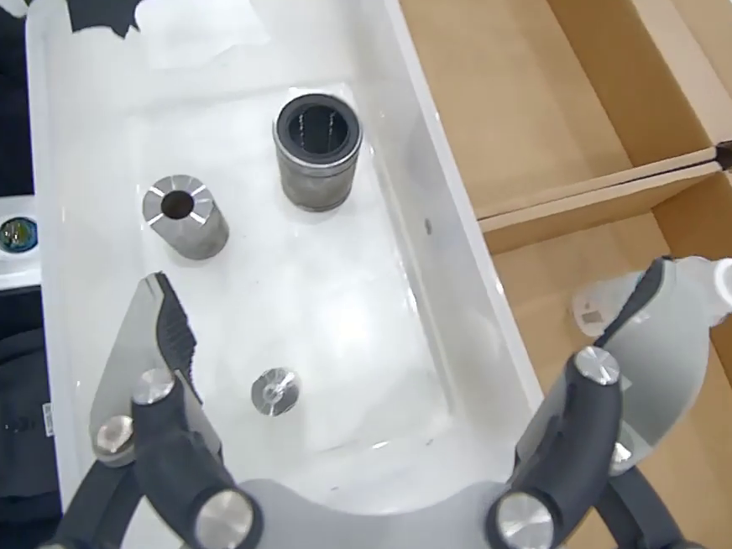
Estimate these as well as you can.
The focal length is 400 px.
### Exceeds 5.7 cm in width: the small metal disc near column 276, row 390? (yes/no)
No

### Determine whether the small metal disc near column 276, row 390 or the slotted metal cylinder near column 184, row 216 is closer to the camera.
That's the small metal disc.

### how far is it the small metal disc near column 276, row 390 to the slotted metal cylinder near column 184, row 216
11.6 cm or so.

